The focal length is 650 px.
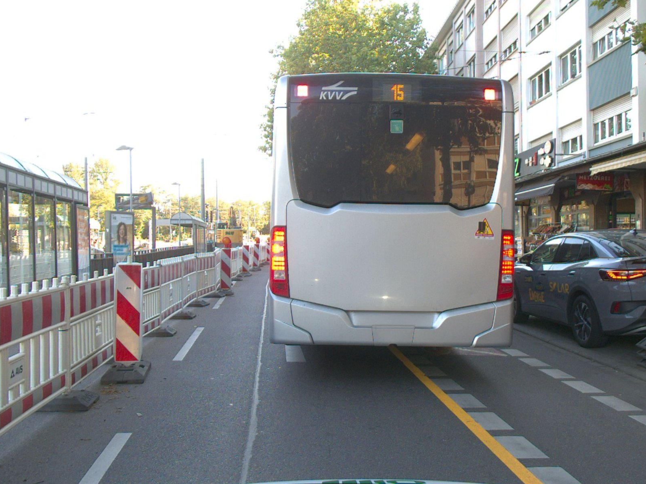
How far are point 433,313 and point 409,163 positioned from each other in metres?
1.44

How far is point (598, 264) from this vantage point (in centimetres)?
902

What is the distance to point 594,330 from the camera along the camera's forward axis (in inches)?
351

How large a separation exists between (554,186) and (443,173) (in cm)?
2119

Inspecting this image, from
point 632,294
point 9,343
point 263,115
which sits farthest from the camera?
point 263,115

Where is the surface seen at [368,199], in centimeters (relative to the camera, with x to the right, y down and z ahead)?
(45, -40, 647)

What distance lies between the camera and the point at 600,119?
878 inches

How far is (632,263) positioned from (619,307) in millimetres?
659

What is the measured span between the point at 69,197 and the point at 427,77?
1111 centimetres

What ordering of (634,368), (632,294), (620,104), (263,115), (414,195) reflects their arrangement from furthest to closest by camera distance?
(263,115), (620,104), (632,294), (634,368), (414,195)

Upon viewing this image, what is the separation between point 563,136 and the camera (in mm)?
26339

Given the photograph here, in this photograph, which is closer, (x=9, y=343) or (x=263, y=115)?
(x=9, y=343)

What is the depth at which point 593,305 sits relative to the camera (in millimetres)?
9008

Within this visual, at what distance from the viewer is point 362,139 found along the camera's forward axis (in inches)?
254

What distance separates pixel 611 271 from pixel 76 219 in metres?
12.0

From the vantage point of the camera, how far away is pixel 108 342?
7.19 meters

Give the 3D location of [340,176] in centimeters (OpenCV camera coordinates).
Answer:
(17, -61, 641)

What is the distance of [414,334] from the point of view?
646 centimetres

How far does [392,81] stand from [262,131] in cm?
3773

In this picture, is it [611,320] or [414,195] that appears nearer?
[414,195]

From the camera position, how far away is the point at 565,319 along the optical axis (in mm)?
9920

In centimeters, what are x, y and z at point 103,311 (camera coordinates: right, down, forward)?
(-235, 71, 707)

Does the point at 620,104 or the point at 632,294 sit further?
the point at 620,104
